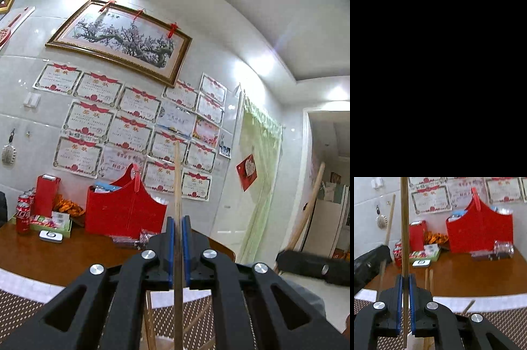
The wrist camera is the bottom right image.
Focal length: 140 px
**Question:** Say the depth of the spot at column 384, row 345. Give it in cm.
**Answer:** 35 centimetres, roughly.

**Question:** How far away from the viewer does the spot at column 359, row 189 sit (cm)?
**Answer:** Roughly 98 centimetres.

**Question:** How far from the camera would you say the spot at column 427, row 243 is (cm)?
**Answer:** It's about 97 centimetres away.

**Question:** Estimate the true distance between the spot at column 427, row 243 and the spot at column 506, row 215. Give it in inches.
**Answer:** Close to 21 inches.

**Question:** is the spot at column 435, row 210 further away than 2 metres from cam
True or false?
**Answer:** False

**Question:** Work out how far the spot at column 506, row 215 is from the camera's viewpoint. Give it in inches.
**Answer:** The camera is 28 inches from the spot at column 506, row 215.

